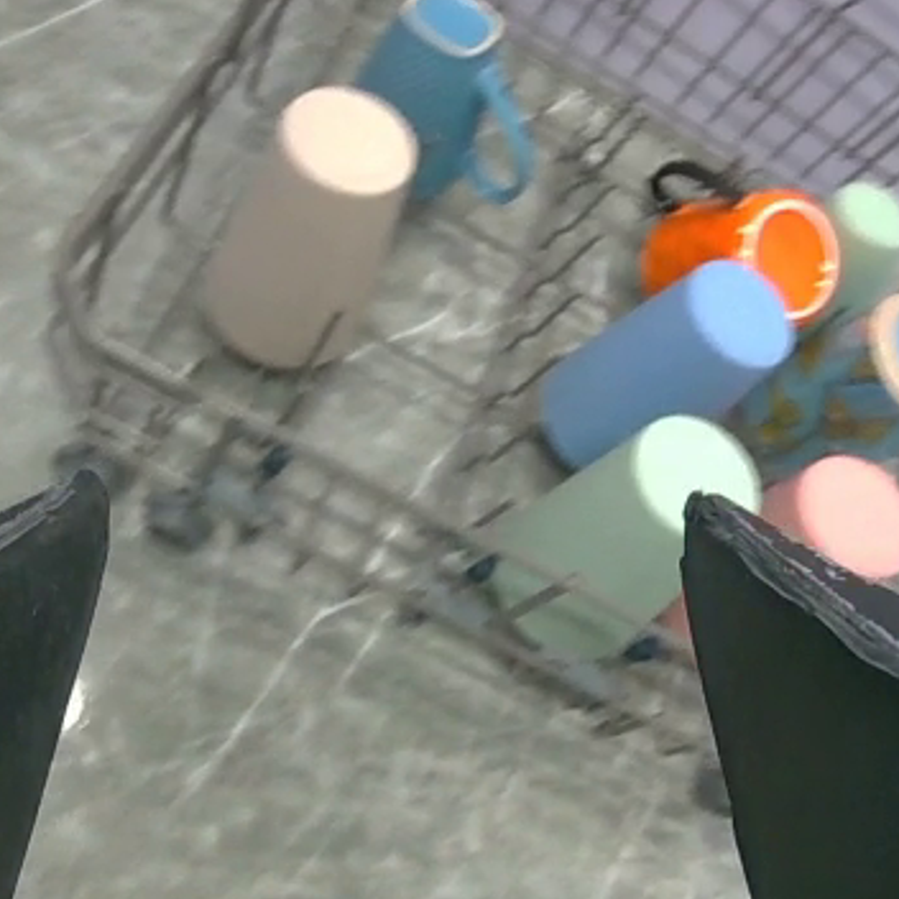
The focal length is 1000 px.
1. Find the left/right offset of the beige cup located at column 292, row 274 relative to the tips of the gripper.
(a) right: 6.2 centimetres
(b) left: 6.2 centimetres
b
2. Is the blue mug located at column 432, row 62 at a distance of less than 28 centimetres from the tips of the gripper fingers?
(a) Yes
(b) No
b
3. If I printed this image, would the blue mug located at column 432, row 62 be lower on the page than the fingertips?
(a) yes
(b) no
b
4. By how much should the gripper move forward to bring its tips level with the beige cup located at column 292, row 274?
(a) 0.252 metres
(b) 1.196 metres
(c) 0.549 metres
a
